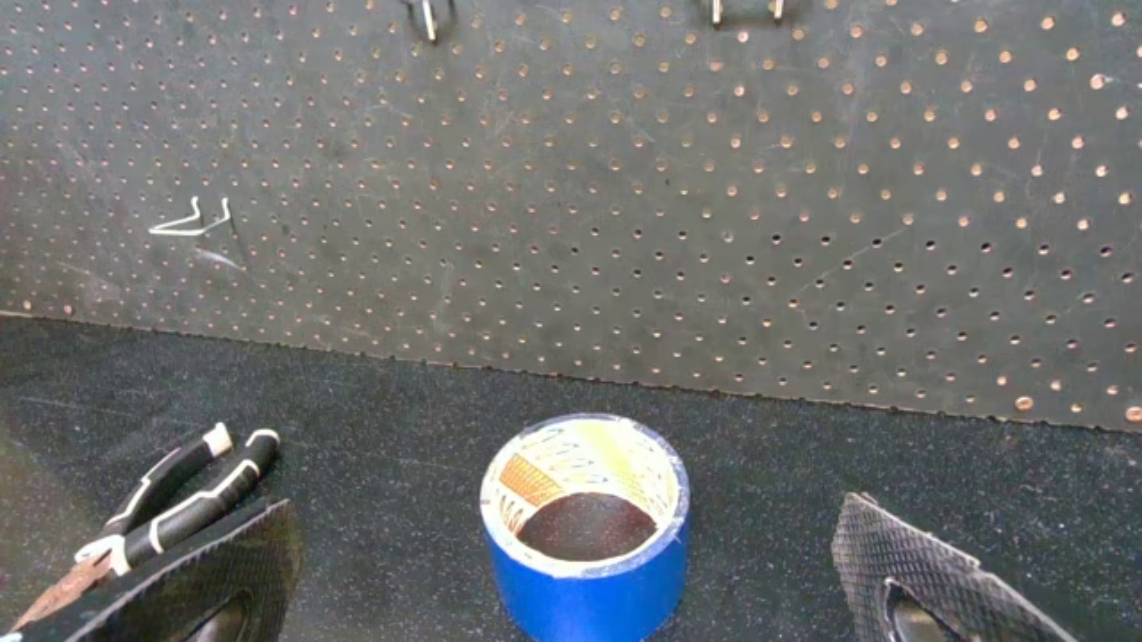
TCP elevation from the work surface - 15.8 centimeters
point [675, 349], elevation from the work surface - 2.9 centimeters
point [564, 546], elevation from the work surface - 0.0 centimeters
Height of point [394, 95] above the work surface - 18.3 centimeters
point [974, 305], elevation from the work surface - 7.2 centimeters
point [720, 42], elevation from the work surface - 20.5 centimeters
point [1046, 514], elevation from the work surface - 0.0 centimeters
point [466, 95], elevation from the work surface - 18.2 centimeters
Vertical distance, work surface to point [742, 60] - 19.7 centimeters
